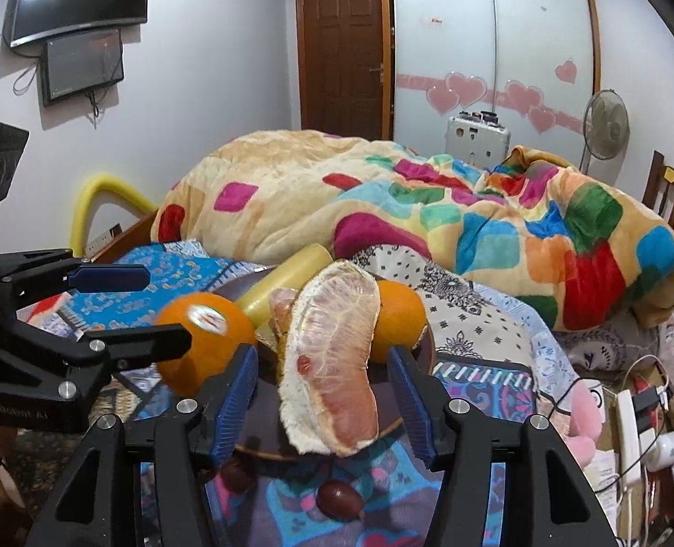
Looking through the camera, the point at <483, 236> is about 45.8 centimeters away.
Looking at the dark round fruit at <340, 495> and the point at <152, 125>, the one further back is the point at <152, 125>.
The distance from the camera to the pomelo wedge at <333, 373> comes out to 13.5 centimeters.
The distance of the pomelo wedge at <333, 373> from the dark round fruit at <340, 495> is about 6.8 centimeters.
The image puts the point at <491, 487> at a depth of 11.8 centimeters.
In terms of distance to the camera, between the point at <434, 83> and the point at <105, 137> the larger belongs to the point at <434, 83>.
